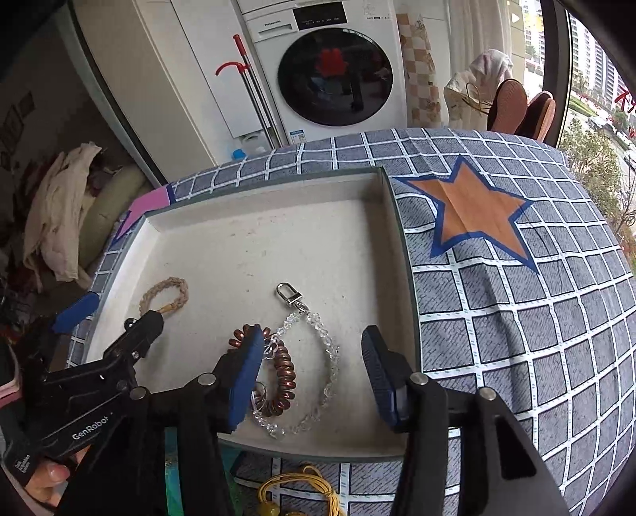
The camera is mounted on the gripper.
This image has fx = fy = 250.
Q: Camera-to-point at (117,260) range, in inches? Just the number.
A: 11.6
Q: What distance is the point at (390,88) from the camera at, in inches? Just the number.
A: 32.2
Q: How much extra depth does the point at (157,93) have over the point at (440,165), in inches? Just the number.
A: 13.3
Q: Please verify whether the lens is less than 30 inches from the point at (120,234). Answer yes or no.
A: yes
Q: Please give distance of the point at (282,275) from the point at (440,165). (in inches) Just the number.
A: 8.3
